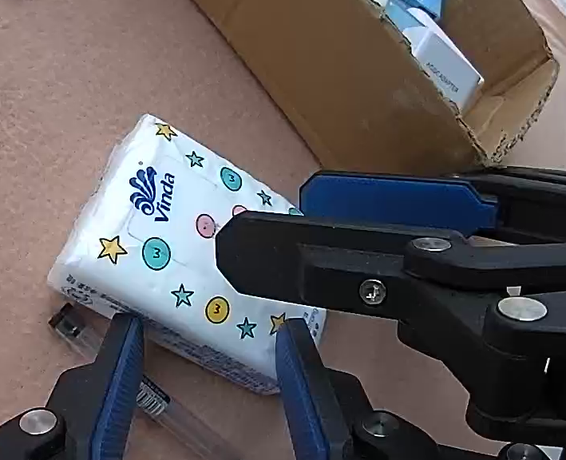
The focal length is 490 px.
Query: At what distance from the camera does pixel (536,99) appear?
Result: about 0.216 m
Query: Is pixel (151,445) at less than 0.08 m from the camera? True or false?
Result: false
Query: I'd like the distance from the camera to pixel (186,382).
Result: about 0.140 m
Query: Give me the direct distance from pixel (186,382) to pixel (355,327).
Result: about 0.070 m
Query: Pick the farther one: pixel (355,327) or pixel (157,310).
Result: pixel (355,327)
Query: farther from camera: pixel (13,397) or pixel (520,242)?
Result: pixel (520,242)
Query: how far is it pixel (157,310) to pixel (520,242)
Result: about 0.102 m
